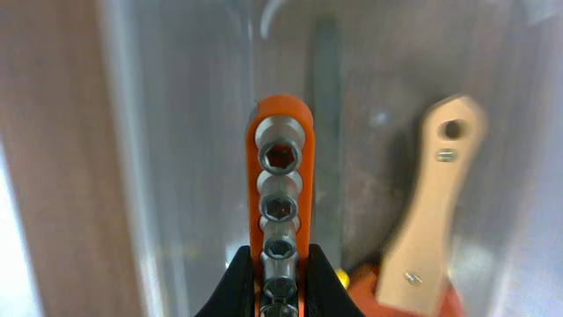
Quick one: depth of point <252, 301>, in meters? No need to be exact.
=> Approx. 0.07 m.
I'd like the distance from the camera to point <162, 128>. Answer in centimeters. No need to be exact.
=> Approx. 21 cm.
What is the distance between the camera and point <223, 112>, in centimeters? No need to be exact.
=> Approx. 19 cm.
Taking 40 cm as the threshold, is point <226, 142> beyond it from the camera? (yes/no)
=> No.
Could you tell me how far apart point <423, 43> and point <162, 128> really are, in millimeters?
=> Approx. 180 mm.
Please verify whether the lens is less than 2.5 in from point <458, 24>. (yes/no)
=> No.
